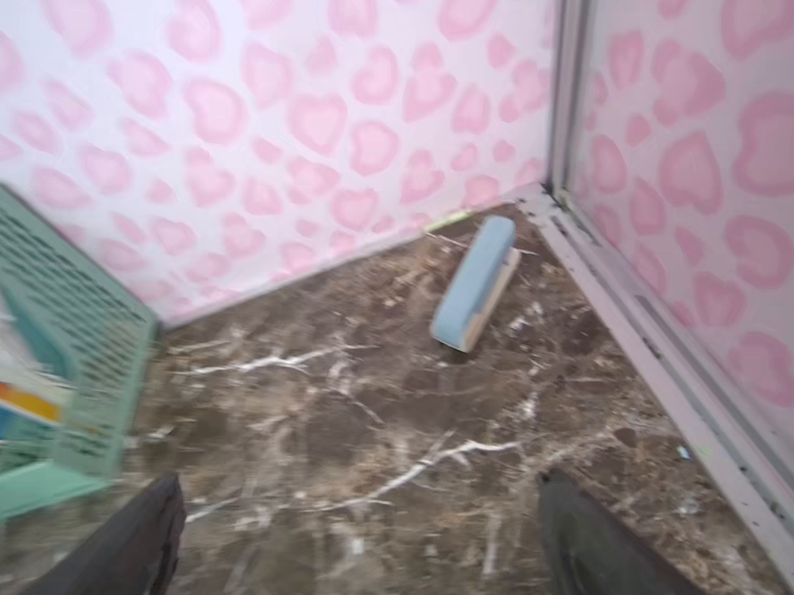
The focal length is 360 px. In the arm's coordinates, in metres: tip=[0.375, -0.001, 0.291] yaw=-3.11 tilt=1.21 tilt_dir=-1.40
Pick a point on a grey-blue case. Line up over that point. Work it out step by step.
Grey-blue case: at (477, 281)
Where the gripper would land: (472, 584)
Offset right in the image ≈ 0.057 m
Offset up in the image ≈ 0.239 m
Image right, in the arm's axes = (cos(yaw), sin(yaw)) = (cos(-3.11), sin(-3.11)) = (-1.000, -0.032)
Image up, in the arm's axes = (-sin(yaw), cos(yaw)) = (0.032, -1.000)
Move = offset right * image right + offset up * image up = 0.057 * (-1.000, -0.032) + 0.239 * (0.032, -1.000) = (-0.049, -0.241) m
Target = tip + move = (0.375, -0.001) + (-0.049, -0.241) = (0.326, -0.242) m
Distance to move = sqrt((-0.049)^2 + (-0.241)^2) = 0.246 m
Already lined up (within 0.02 m)? 0.246 >= 0.02, so no
